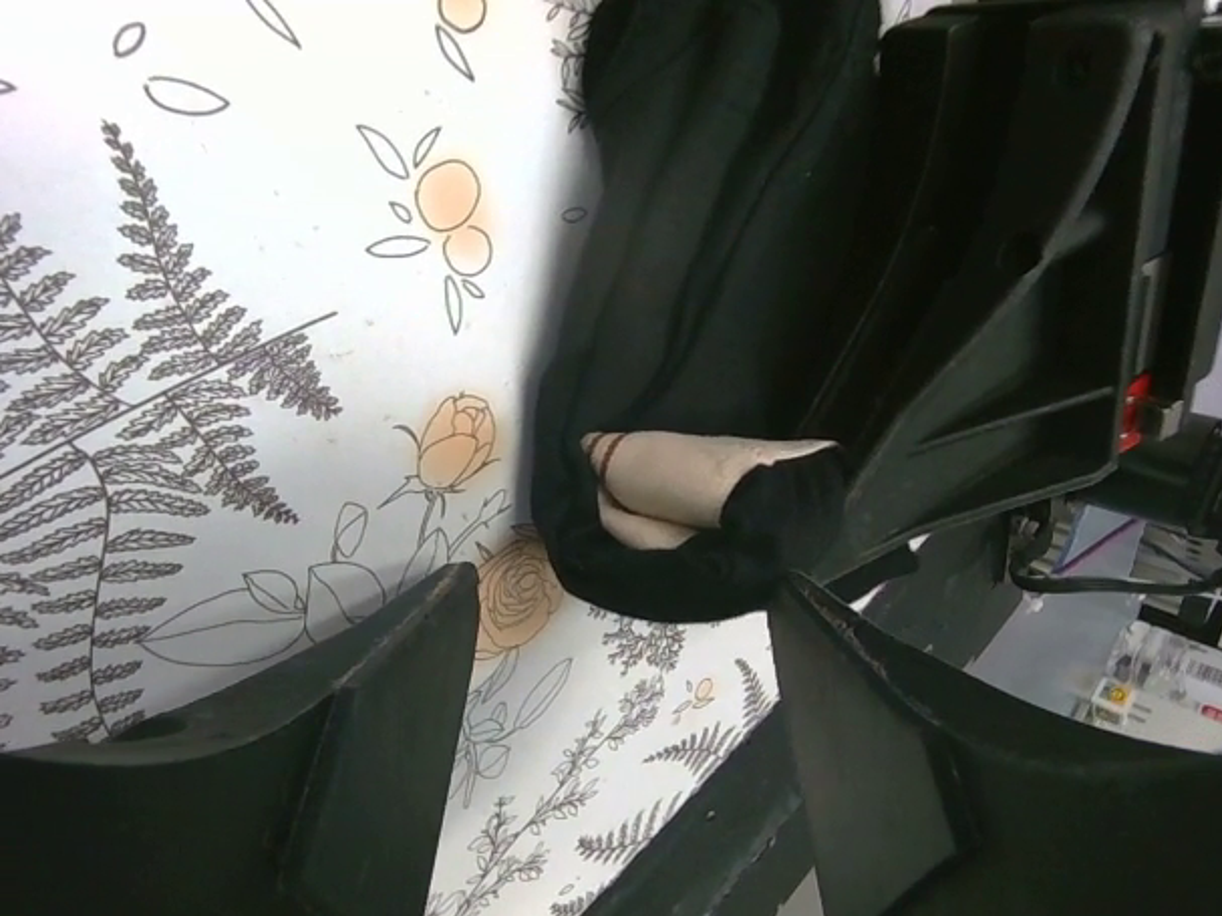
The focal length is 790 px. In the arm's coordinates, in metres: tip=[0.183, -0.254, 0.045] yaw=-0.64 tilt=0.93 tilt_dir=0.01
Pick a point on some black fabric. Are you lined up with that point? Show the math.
Black fabric: pixel (727, 105)
Where the gripper would land if lowered vertically: (557, 556)
Offset right in the image ≈ 0.042 m
Offset up in the image ≈ 0.085 m
Image right, in the arm's axes = (cos(yaw), sin(yaw)) = (cos(-0.64), sin(-0.64)) = (0.802, -0.597)
Image up, in the arm's axes = (-sin(yaw), cos(yaw)) = (0.597, 0.802)
Move = offset right × image right + offset up × image up = 0.042 × (0.802, -0.597) + 0.085 × (0.597, 0.802) = (0.084, 0.043) m
Goal = tip + move = (0.183, -0.254) + (0.084, 0.043) = (0.267, -0.211) m
Distance to move = √(0.084² + 0.043²) = 0.094 m
Lined up (within 0.02 m)? 0.094 ≥ 0.02, so no
